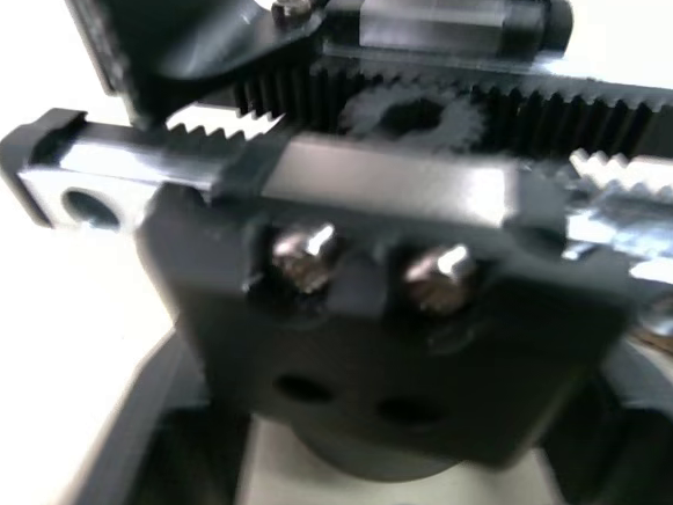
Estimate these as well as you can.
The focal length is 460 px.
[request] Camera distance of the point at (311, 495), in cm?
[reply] Maybe 8.1 cm.
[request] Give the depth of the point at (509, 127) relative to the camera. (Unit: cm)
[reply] 6.0 cm, roughly.
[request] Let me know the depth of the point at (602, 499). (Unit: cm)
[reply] It's roughly 6.2 cm from the lens.
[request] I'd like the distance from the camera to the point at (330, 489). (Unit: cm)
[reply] I'd say 8.1 cm.
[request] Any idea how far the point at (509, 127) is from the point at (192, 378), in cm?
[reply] That's roughly 5.4 cm.
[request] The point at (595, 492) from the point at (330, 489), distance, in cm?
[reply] Around 4.3 cm.
